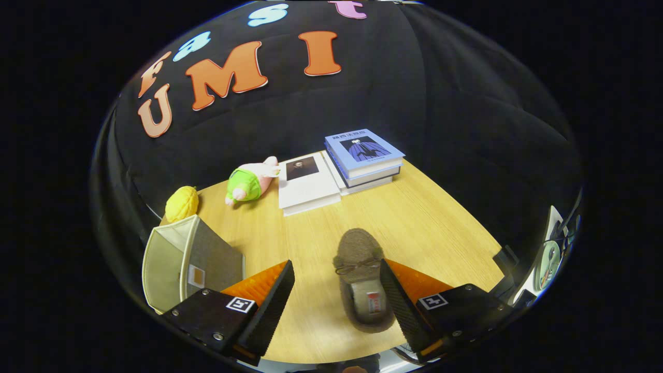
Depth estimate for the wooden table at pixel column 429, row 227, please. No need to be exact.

Close to 13 inches.

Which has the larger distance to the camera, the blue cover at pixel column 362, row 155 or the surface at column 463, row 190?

The surface at column 463, row 190 is the farther one.

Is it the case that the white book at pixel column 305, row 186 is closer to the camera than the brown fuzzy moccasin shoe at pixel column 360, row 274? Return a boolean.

false

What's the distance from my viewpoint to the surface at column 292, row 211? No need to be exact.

Somewhere near 17 inches.

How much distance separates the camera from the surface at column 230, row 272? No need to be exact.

Roughly 10 inches from the viewpoint.

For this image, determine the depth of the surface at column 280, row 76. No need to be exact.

The surface at column 280, row 76 sits about 19 inches away.

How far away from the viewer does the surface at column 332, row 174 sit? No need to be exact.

Depth: 20 inches.

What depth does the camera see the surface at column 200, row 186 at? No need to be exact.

It's 27 inches away.

